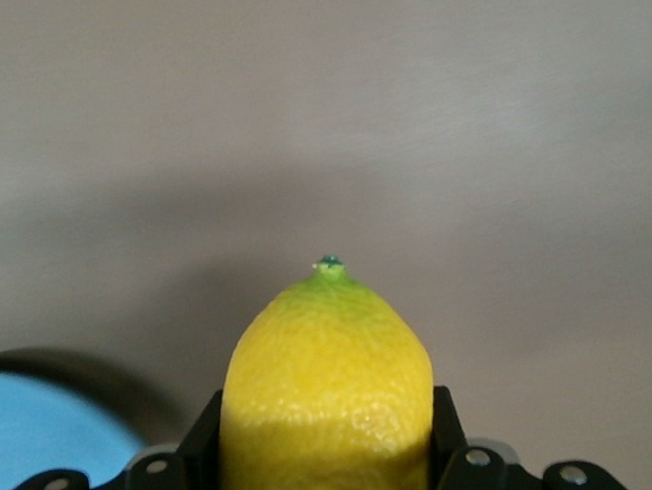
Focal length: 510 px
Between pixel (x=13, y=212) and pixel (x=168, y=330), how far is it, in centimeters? ~10.0 centimeters
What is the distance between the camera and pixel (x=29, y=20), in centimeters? ~25.7 centimeters
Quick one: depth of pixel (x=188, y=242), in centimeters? ~27.4 centimeters
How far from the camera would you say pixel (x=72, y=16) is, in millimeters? ~257 millimeters
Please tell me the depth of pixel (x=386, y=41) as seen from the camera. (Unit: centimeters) ~25.6 centimeters
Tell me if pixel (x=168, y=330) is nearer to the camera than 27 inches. yes
